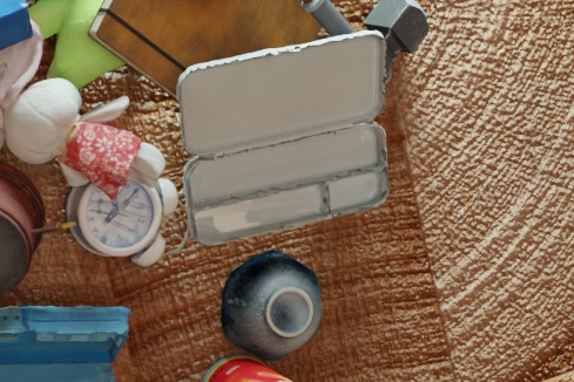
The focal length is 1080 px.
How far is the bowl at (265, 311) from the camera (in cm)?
106.7
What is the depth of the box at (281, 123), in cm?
102.0
